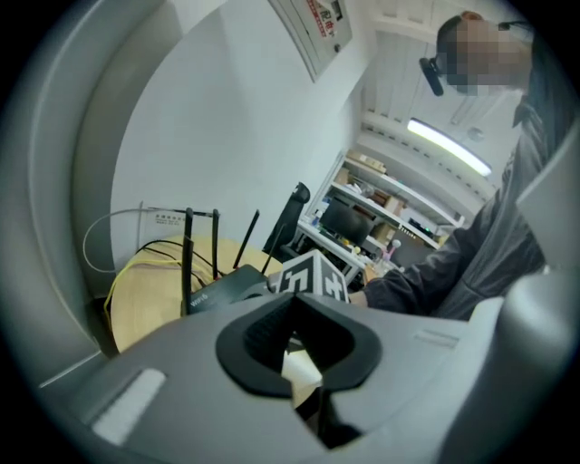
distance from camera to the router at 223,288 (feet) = 0.9
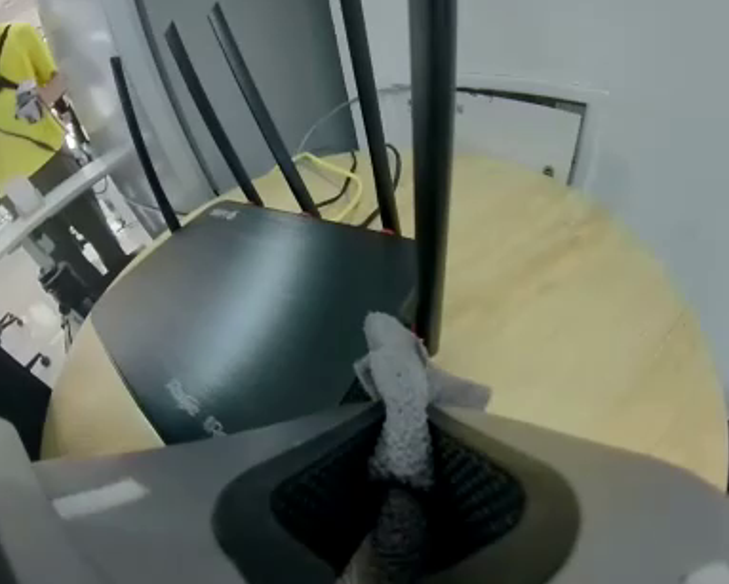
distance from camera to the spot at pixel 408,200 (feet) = 1.0
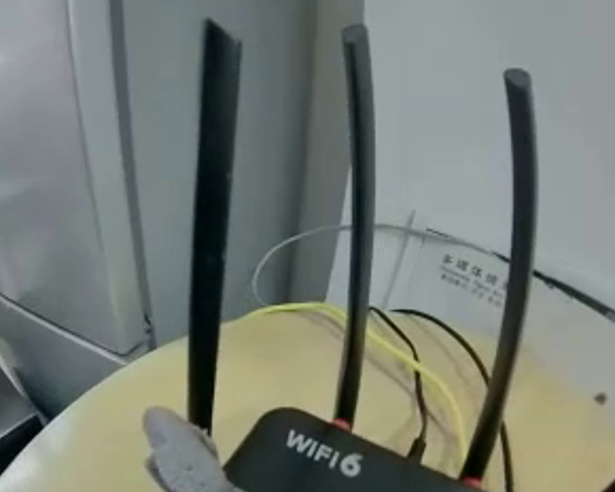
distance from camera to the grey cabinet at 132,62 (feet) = 0.8
